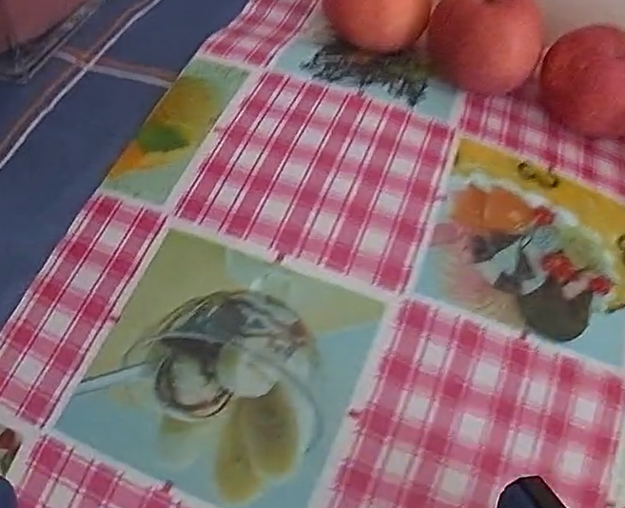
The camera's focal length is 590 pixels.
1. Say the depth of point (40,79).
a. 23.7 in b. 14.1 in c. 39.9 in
b
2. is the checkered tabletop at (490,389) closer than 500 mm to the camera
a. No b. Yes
b
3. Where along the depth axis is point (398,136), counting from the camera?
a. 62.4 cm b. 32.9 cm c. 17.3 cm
b
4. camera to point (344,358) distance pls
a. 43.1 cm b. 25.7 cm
b
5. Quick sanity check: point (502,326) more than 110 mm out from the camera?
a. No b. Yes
b
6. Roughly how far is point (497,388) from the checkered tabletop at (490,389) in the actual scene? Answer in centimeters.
0.3 cm
